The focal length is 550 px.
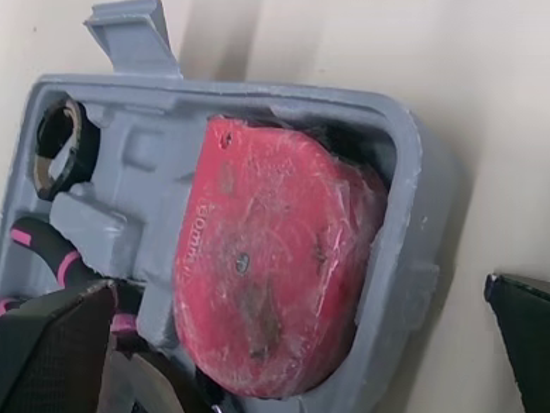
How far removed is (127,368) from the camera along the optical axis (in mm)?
152

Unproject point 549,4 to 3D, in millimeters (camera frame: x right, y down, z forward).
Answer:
(49, -36, 103)

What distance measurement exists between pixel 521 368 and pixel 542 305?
14 millimetres

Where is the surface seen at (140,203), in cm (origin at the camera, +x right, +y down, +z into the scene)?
(-4.3, -0.1, 17.6)

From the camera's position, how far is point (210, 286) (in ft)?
0.424

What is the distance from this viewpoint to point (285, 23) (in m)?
0.152

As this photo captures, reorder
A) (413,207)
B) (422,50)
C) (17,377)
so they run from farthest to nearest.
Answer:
1. (422,50)
2. (413,207)
3. (17,377)

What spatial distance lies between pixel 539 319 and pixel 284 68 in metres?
0.092

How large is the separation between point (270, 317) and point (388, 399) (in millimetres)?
29

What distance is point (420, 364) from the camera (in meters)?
0.106

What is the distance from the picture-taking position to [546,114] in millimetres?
100

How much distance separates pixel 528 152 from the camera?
3.96 inches

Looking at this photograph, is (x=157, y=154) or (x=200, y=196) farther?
(x=157, y=154)

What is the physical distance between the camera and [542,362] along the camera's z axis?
82 mm

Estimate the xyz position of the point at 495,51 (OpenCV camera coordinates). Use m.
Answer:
(0.041, -0.029, 0.108)

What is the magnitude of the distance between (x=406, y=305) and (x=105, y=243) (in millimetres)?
110

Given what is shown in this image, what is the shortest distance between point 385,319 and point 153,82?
0.102 meters

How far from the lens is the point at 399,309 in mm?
100

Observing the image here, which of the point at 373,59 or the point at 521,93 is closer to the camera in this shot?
the point at 521,93

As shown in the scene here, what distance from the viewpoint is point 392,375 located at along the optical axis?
4.06 inches

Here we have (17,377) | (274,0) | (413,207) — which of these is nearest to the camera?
(17,377)

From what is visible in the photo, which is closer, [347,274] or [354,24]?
[347,274]

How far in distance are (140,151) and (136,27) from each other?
4.5 centimetres
